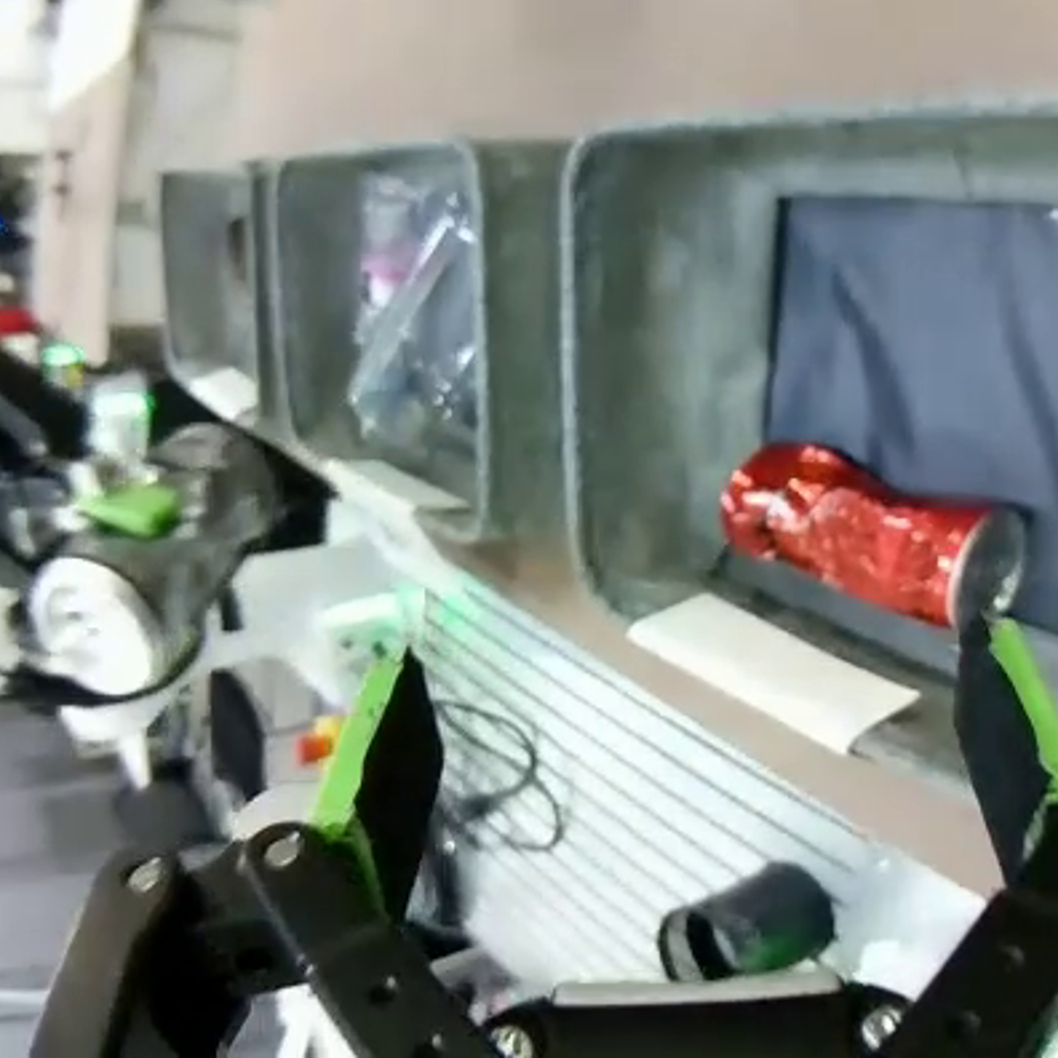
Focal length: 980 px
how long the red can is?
13.4 cm
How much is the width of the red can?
4.7 cm
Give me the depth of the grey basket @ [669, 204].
45.1 cm
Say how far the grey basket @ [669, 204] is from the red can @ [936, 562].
20.8 cm
